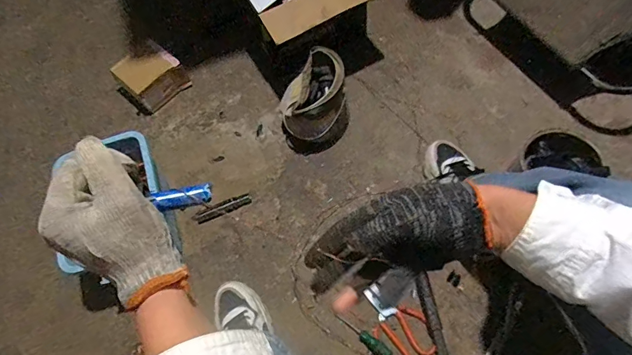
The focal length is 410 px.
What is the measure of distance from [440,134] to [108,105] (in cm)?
83.5

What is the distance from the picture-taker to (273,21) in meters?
0.860

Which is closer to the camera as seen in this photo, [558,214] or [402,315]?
[558,214]

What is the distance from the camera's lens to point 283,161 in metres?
0.948

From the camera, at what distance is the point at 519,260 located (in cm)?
34.5

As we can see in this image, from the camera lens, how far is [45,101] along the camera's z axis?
1114mm

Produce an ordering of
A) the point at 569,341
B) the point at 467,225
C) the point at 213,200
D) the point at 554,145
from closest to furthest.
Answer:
the point at 467,225, the point at 569,341, the point at 554,145, the point at 213,200

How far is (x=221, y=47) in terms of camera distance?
1.081m

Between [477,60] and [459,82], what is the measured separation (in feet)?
0.233

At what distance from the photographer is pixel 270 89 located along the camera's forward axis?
102.9 centimetres

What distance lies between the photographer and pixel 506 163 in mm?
909

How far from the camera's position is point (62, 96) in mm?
1110

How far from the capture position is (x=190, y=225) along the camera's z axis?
0.899 metres

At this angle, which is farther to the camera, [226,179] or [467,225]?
[226,179]

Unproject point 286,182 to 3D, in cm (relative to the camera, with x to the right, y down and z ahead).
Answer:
(-6.6, 1.0, 92.6)

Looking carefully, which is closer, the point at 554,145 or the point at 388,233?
the point at 388,233

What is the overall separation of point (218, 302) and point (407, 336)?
363 millimetres

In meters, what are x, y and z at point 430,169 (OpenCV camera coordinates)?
(0.242, -0.016, 0.868)

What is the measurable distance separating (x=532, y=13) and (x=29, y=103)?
1260 millimetres

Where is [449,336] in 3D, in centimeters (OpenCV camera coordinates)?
(24.4, 29.2, 75.7)

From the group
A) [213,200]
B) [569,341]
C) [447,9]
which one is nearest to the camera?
[569,341]

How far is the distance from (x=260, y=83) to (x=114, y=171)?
0.786 metres

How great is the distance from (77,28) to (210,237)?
2.599 ft
